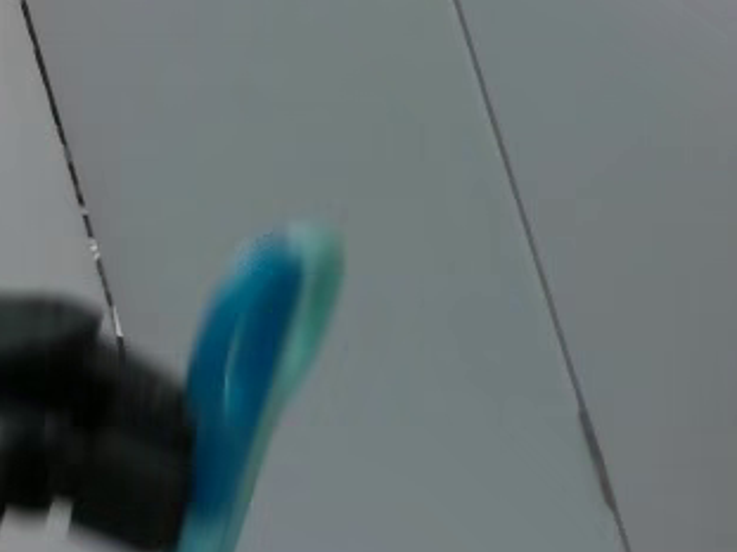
depth to the spot at (612, 321): 64 centimetres.
farther item, the spot at (529, 257) vs the spot at (107, 105): The spot at (107, 105).
camera range gap the spot at (235, 41) over the spot at (733, 472): 22 centimetres.
the spot at (676, 46) or the spot at (498, 527) in front: The spot at (676, 46).
Distance (the spot at (676, 46), the spot at (498, 527)): 27 centimetres.
